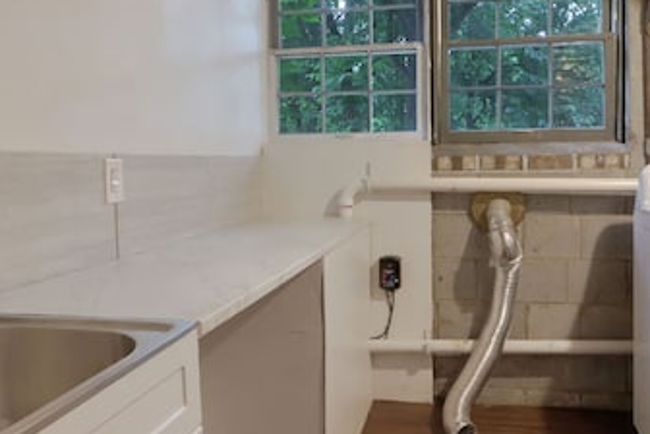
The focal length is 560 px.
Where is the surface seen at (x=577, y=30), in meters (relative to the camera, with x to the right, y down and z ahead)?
(1.16, -0.86, 2.45)

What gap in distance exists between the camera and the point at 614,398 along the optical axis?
2.48m

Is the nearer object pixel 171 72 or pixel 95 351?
pixel 95 351

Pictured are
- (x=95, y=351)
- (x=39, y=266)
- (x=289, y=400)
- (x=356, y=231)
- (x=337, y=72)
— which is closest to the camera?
(x=95, y=351)

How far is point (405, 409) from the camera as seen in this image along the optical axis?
8.37ft

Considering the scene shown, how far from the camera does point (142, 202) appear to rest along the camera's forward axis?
5.67 ft

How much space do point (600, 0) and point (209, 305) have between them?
90.1 inches

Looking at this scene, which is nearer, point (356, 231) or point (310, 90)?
point (356, 231)

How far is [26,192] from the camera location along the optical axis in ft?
4.30

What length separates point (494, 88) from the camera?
2.56 metres

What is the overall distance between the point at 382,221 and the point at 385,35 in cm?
91

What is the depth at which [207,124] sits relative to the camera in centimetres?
215

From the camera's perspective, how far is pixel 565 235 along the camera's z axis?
8.03 feet

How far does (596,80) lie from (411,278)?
4.05ft

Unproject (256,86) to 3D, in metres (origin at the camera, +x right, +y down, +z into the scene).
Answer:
(-0.32, -0.62, 2.60)

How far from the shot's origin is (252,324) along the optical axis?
1790 mm

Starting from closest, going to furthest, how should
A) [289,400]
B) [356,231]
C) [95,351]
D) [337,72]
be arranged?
[95,351] < [289,400] < [356,231] < [337,72]

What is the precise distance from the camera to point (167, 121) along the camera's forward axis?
1875 millimetres

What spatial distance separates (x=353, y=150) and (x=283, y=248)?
996mm

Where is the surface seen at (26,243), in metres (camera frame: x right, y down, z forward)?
(-0.68, 0.05, 1.31)

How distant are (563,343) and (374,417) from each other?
0.89 meters

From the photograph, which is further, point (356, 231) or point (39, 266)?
point (356, 231)

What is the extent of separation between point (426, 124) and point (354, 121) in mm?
357
